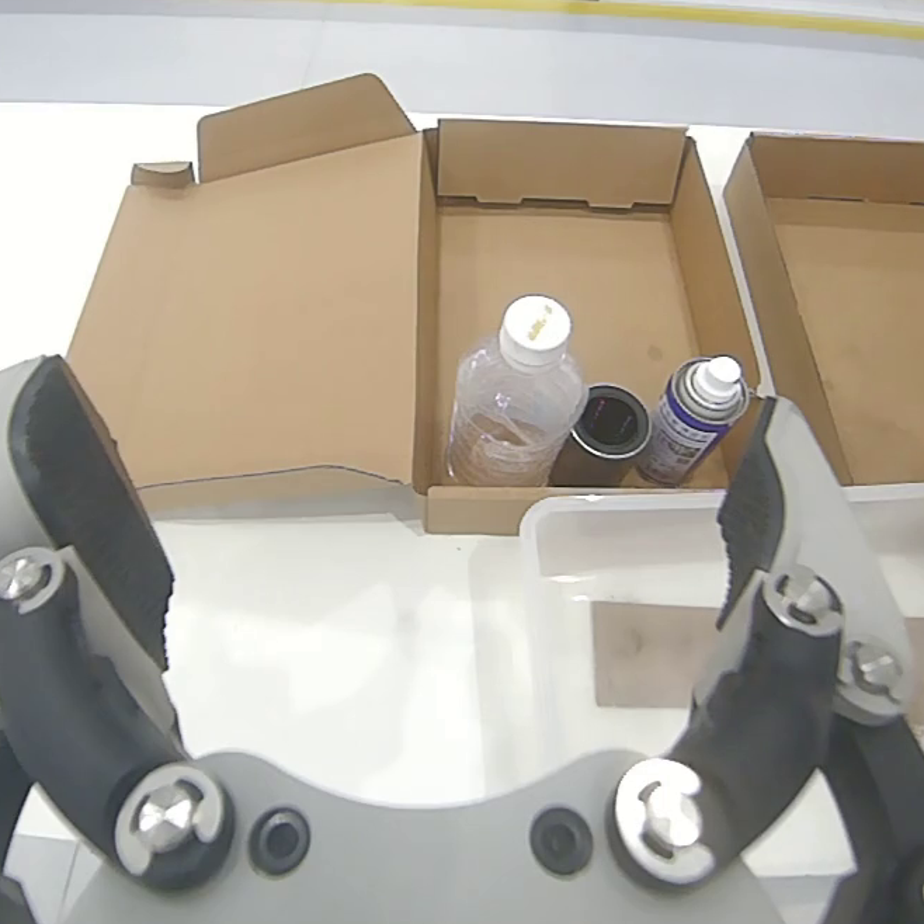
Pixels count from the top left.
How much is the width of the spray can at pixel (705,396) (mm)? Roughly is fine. 41 millimetres
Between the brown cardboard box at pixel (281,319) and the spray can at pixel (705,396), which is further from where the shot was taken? the brown cardboard box
